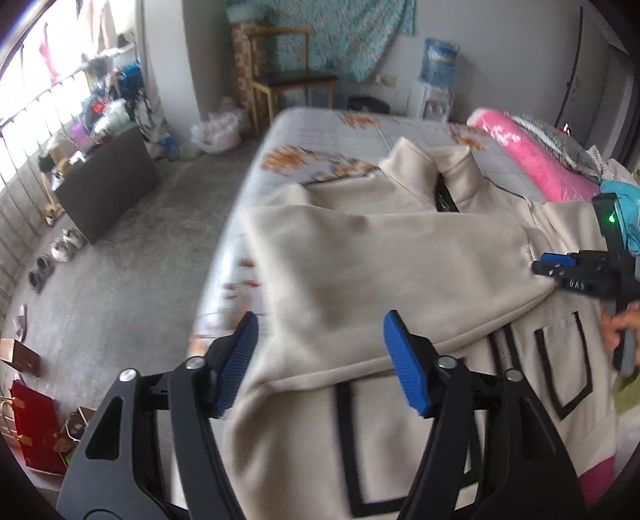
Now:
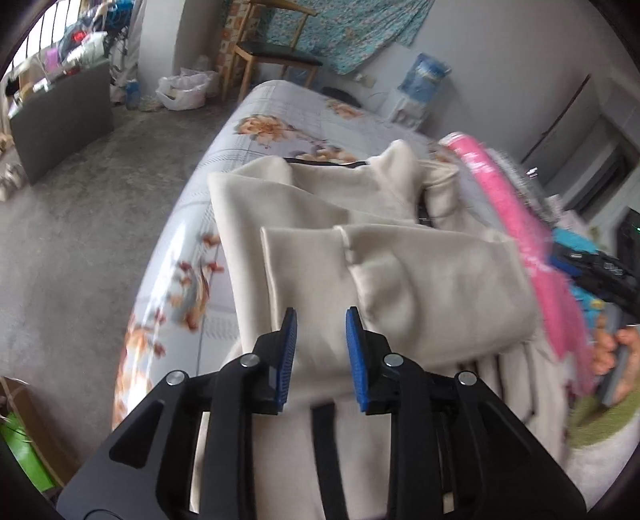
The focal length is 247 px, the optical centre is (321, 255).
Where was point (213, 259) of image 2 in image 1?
[253, 278]
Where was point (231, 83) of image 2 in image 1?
[260, 116]
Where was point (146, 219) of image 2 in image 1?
[210, 256]
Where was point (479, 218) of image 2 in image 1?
[511, 191]
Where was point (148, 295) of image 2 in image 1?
[203, 314]
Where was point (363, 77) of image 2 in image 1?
[383, 77]
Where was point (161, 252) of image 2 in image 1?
[212, 279]
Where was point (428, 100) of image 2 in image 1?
[450, 83]
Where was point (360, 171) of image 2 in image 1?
[373, 177]
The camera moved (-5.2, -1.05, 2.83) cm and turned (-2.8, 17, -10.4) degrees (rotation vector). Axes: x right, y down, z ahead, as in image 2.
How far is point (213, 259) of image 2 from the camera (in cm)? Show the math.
Match in image 1: (253, 278)
Lens distortion: too large to triangulate
Depth ≈ 17.7 cm
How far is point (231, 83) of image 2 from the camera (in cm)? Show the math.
Match in image 1: (260, 116)
Lens distortion: too large to triangulate
Depth ≈ 118.9 cm
